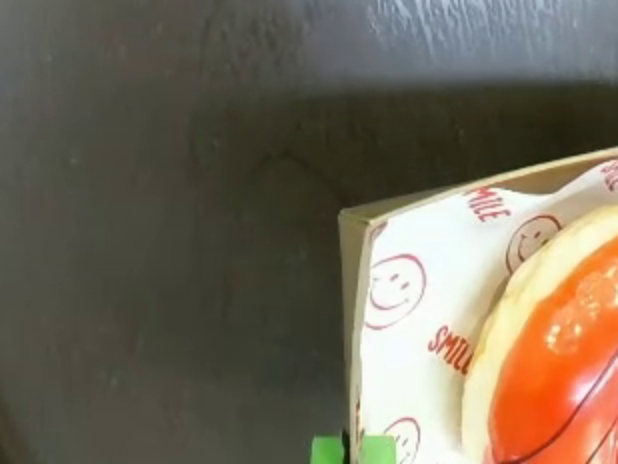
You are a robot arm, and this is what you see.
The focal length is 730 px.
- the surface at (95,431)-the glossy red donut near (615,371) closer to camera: glossy red donut near (615,371)
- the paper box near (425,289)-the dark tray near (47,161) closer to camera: paper box
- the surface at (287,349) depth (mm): 229
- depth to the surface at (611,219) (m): 0.15
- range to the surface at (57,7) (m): 0.19
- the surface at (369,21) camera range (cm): 19
